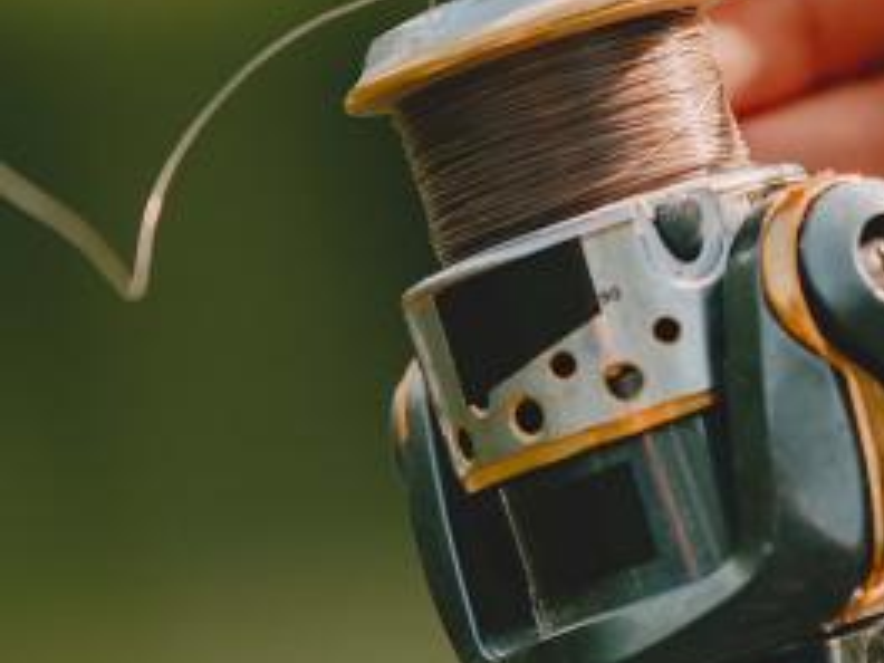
Operator: What is the distance between the camera and the spinning reel (metres)? Roughly is fine.
Robot: Approx. 0.46m
Operator: How long is the brown fishing line on spool near x=567, y=128, as best you can tell (metres)? Roughly is fine.
Robot: Approx. 0.03m
